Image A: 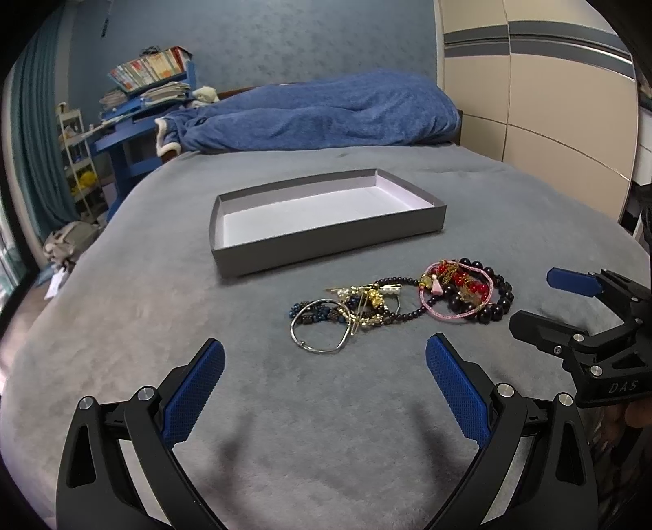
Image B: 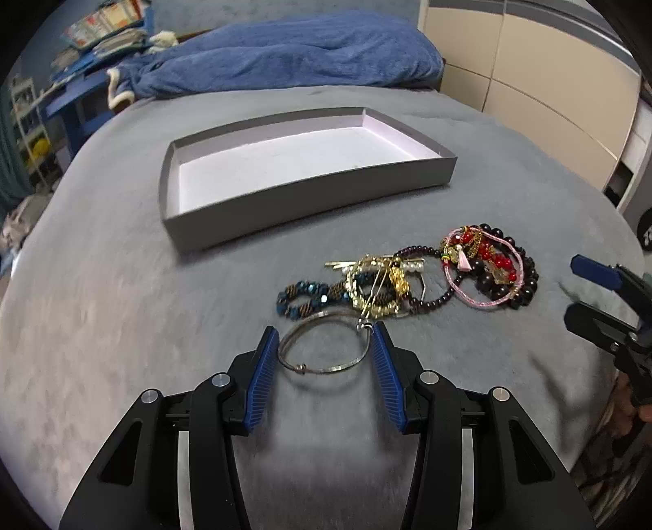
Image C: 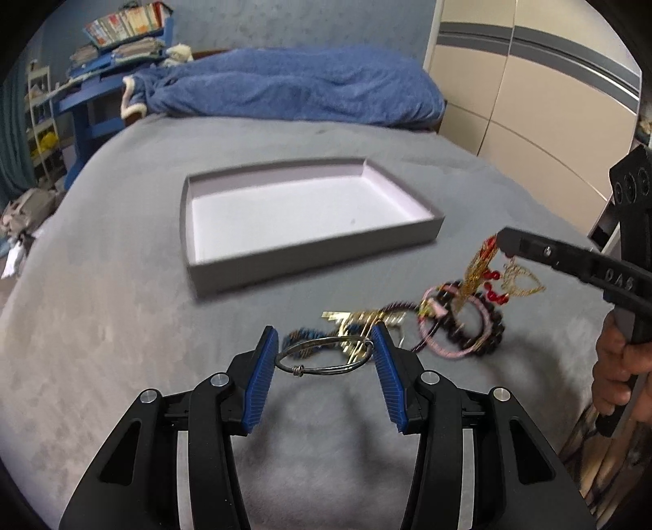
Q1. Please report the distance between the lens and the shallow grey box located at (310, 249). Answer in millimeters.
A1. Its depth is about 216 millimeters.

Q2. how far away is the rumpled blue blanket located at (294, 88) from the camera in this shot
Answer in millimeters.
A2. The rumpled blue blanket located at (294, 88) sits about 793 millimeters away.

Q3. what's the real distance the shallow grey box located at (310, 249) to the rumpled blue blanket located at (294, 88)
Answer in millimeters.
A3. Around 908 millimeters.

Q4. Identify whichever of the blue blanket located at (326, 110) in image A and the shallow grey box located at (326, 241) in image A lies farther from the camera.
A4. The blue blanket is the farther one.

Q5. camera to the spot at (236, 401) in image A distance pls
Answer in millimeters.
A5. 141 millimeters.

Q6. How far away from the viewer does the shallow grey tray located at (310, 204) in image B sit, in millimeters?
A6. 189 millimeters or so.

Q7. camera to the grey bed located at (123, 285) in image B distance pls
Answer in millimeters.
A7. 146 millimeters, roughly.

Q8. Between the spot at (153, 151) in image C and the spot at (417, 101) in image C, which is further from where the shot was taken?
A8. The farther one is the spot at (417, 101) in image C.

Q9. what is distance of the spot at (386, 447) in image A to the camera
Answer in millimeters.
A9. 113 millimeters, roughly.

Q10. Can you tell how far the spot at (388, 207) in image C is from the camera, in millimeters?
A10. 351 millimeters, roughly.

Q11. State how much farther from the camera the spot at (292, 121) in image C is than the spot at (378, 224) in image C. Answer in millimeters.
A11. Around 468 millimeters deeper.

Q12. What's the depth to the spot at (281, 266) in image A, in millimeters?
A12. It's roughly 261 millimeters from the lens.

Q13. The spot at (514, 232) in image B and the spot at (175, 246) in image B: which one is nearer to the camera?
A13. The spot at (175, 246) in image B is nearer.

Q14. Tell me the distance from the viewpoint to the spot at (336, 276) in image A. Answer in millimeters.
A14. It's about 247 millimeters away.

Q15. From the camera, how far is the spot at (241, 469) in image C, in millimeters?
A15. Close to 108 millimeters.

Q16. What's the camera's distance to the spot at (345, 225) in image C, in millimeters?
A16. Depth: 302 millimeters.

